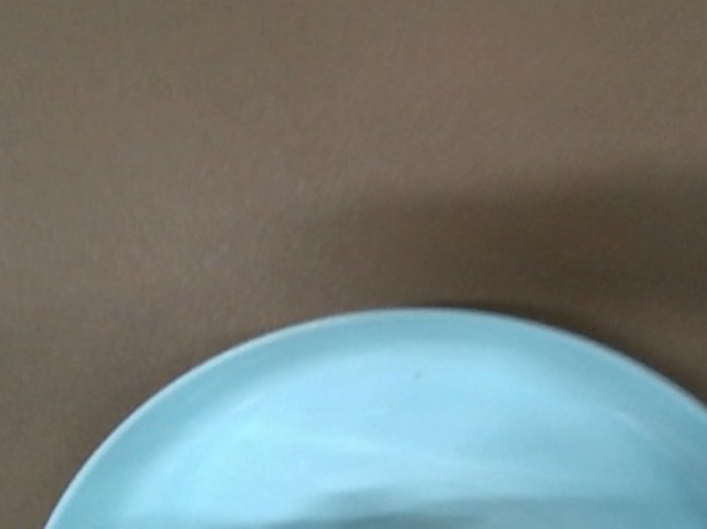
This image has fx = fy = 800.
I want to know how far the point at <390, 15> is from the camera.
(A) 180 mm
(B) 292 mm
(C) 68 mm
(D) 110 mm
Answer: (A) 180 mm
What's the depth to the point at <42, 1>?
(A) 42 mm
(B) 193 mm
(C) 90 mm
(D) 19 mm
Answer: (B) 193 mm
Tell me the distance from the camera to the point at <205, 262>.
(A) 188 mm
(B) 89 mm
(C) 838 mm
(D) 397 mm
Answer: (A) 188 mm
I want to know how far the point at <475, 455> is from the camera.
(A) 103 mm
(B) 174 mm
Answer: (B) 174 mm
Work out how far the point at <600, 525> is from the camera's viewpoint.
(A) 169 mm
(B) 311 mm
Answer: (A) 169 mm
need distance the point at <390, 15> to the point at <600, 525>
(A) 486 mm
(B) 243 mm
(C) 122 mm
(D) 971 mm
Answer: (C) 122 mm
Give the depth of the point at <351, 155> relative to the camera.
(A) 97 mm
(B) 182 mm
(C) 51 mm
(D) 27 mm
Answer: (B) 182 mm
